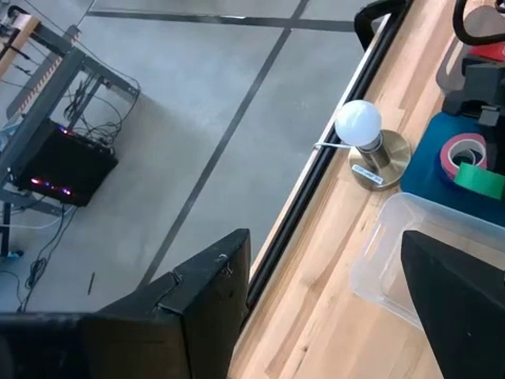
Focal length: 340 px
Query: Would the pink roll at (462, 150) be in the half of this photo touching the neighbouring image if the neighbour went on the right?
Result: yes
Query: If the image were rotated a full 360 degrees, which side would the pink roll at (462, 150) be on, right or left?
Result: right
